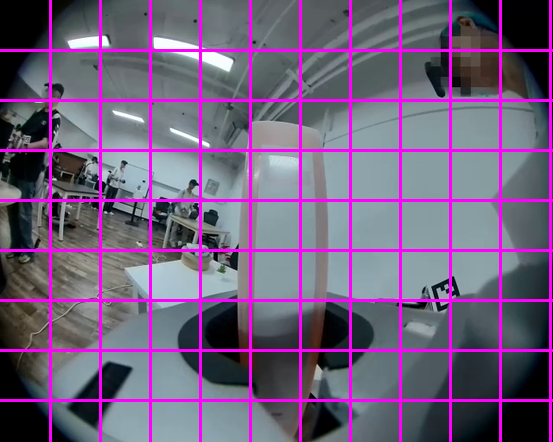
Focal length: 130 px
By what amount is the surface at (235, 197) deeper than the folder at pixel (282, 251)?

The gap is 395.0 cm.

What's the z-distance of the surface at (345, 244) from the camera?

Depth: 80.2 cm.

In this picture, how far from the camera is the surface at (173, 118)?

287.3 cm.

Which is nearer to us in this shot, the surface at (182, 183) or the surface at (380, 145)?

The surface at (380, 145), I think.

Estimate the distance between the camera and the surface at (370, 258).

63.4 cm, roughly.

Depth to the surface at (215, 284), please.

About 64.4 cm from the camera.

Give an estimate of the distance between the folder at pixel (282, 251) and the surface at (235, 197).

I get 422.7 cm.

